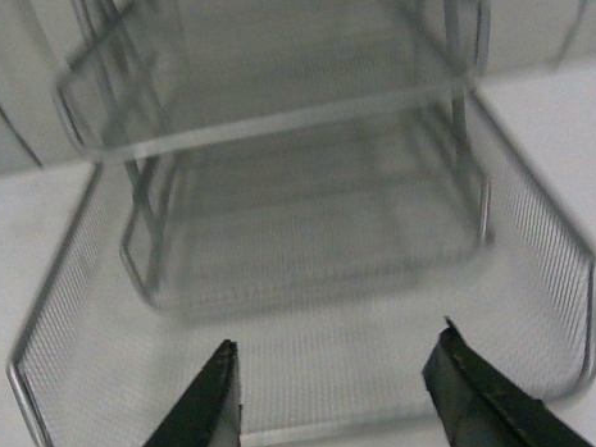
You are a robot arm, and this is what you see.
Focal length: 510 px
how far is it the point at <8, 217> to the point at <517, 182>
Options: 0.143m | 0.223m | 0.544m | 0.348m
0.544m

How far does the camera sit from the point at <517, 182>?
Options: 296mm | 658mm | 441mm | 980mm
296mm

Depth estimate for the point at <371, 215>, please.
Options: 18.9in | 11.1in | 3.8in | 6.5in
18.9in

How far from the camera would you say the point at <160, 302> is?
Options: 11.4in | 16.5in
16.5in

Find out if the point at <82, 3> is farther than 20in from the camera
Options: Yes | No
No

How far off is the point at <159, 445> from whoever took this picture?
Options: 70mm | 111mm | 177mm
70mm

